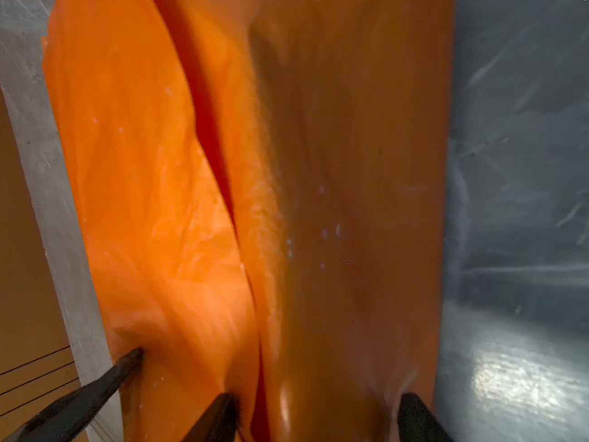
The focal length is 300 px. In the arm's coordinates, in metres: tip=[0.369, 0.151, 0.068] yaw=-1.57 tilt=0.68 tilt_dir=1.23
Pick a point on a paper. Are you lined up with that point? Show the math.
Paper: at (137, 183)
Where the gripper would land if lowered straight down: (396, 329)
Gap right in the picture ≈ -0.051 m
Gap up in the picture ≈ 0.064 m
Picture right, in the arm's axes = (cos(yaw), sin(yaw)) = (cos(-1.57), sin(-1.57)) = (0.001, -1.000)
Picture up, in the arm's axes = (-sin(yaw), cos(yaw)) = (1.000, 0.001)
Move = gap right · picture right + gap up · picture up = -0.051 · (0.001, -1.000) + 0.064 · (1.000, 0.001) = (0.064, 0.051) m
Target = tip + move = (0.369, 0.151) + (0.064, 0.051) = (0.433, 0.202) m
Distance to move = √(0.064² + 0.051²) = 0.082 m
Lined up (within 0.02 m)? 0.082 ≥ 0.02, so no
